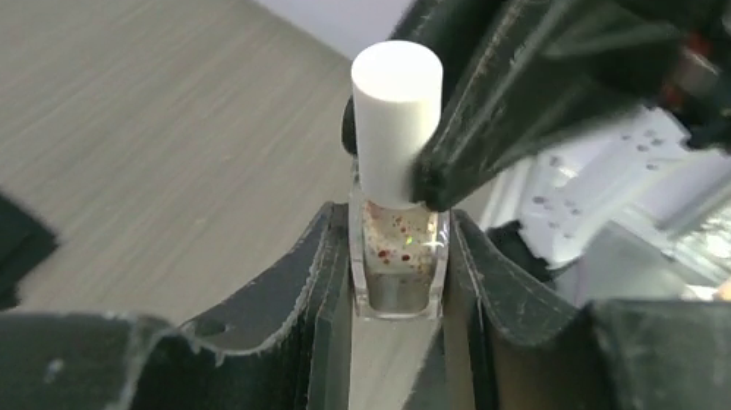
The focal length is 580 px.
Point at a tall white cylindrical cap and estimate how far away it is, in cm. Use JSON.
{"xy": [397, 75], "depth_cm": 9.6}
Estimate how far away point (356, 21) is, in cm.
90.3
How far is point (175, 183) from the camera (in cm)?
64.7
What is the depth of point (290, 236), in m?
0.66
